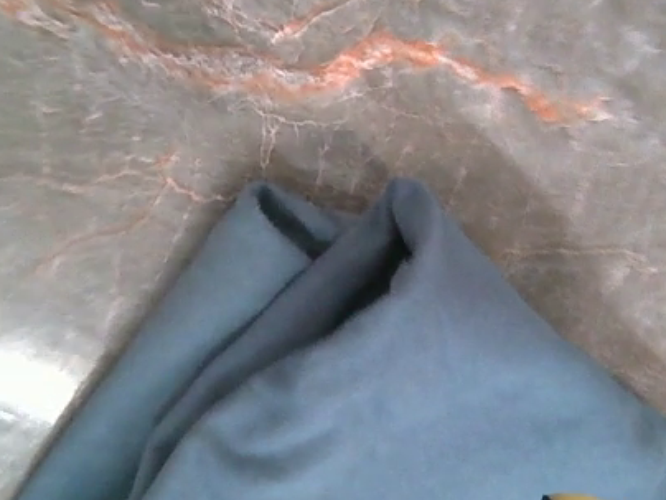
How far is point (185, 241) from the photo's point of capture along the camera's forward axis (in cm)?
16.3

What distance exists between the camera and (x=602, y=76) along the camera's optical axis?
184 millimetres

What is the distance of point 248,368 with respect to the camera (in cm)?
16.4

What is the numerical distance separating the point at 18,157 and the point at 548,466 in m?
0.171

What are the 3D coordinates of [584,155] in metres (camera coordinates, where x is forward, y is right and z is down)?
(0.195, 0.075, -0.028)

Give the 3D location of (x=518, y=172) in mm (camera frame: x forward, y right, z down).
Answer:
(189, 53, -22)

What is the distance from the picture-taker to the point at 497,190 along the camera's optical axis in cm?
18.9

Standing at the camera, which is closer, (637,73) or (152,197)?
(152,197)

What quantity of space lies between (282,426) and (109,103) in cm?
8.6

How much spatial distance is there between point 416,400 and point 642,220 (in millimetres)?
104

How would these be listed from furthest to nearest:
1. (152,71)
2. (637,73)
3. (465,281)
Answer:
(637,73) > (465,281) > (152,71)

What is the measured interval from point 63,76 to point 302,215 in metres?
0.063

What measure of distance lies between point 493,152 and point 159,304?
10.0 centimetres

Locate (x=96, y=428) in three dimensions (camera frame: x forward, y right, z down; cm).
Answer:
(17.5, -6.5, 4.9)

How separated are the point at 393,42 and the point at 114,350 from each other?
0.106 metres

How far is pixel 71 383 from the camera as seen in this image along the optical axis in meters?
0.169

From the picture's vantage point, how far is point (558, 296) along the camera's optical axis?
217mm

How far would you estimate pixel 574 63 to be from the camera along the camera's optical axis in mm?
179

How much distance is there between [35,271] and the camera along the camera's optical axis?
6.02 inches

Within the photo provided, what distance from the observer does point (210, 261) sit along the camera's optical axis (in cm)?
16.5

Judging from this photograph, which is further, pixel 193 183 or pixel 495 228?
pixel 495 228

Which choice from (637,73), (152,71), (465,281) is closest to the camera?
(152,71)

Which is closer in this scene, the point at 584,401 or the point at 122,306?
the point at 122,306
